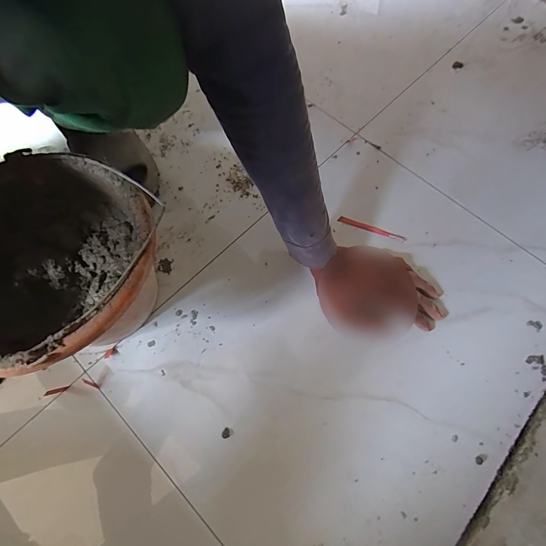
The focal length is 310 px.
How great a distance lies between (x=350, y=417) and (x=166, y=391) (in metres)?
0.254

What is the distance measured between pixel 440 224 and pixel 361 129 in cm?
23.5

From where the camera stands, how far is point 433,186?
0.537 m

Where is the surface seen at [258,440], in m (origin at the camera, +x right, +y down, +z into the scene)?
(-0.018, 0.222, 0.405)

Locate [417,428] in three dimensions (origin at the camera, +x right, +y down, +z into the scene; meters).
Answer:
(0.196, 0.210, 0.402)

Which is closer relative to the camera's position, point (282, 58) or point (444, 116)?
point (282, 58)

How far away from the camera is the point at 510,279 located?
1.548 feet

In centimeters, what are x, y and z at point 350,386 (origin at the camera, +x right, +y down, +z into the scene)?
(10.9, 15.7, 42.0)

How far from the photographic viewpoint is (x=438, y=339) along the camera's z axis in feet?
1.446

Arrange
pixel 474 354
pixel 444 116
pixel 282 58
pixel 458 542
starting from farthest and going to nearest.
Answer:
pixel 444 116
pixel 474 354
pixel 458 542
pixel 282 58

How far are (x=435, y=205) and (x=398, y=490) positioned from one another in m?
0.436

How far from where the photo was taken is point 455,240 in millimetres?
502

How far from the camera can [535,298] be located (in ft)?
1.509

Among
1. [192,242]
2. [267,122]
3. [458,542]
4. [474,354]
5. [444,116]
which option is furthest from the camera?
[444,116]

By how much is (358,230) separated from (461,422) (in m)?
0.316

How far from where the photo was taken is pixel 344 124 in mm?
606

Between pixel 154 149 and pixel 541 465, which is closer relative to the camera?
pixel 541 465

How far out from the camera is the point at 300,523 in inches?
14.51

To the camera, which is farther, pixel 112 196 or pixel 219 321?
pixel 219 321

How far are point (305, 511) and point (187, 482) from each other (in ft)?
0.501

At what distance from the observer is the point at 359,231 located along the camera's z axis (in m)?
0.513

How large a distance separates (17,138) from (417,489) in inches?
34.40

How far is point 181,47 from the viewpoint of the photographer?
30.3 centimetres
